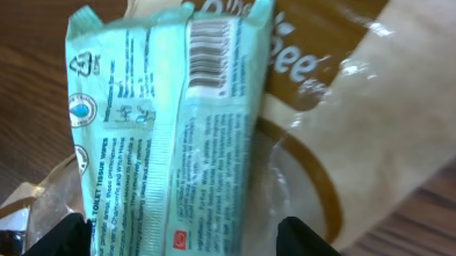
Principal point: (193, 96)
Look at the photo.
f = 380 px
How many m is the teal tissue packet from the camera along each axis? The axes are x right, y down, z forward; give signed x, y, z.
(-0.009, -0.009, 0.129)
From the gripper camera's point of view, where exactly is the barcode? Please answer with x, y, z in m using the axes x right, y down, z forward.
(0.006, -0.021, 0.128)
